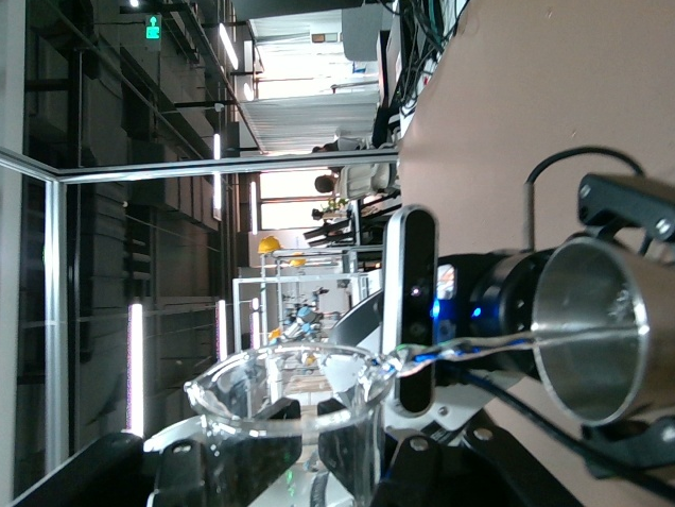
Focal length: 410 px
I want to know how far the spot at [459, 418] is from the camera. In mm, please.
227
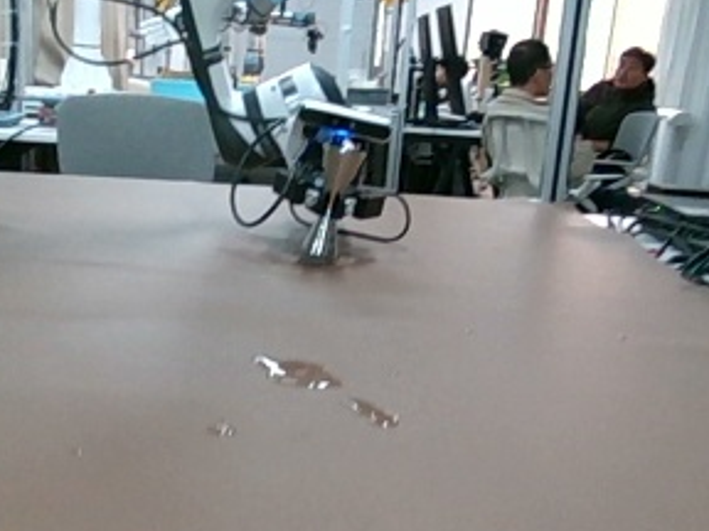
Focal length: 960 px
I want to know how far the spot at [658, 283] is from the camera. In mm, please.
1119
